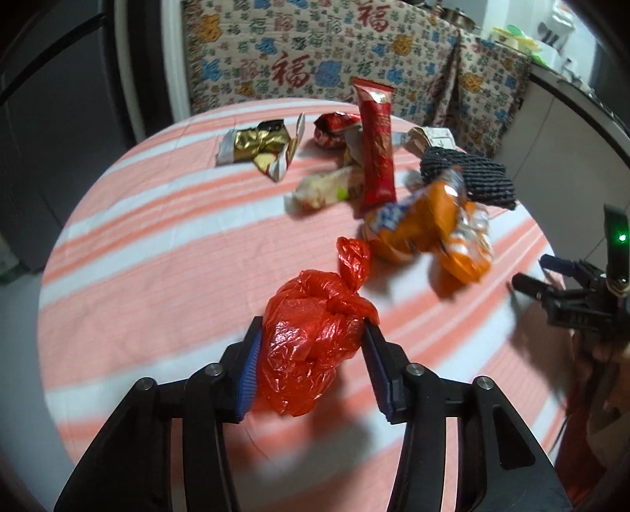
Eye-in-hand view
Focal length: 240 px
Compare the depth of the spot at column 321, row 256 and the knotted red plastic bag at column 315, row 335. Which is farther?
the spot at column 321, row 256
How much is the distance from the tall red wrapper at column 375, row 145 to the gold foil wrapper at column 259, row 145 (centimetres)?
12.4 cm
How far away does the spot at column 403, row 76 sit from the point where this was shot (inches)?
24.7 in
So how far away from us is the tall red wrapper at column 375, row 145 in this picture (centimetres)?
18.0 cm
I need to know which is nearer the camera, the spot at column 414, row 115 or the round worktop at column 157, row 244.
the round worktop at column 157, row 244
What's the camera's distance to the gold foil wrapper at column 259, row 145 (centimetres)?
23.4 cm
